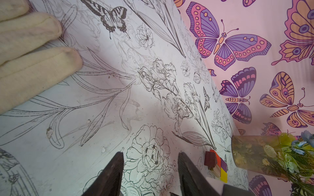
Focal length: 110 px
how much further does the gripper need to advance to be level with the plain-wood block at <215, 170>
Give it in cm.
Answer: 15.3 cm
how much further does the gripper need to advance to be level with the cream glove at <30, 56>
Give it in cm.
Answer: 6.2 cm
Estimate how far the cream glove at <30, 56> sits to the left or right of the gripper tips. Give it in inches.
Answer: left by 5.1 in
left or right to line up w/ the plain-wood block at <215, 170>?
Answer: right
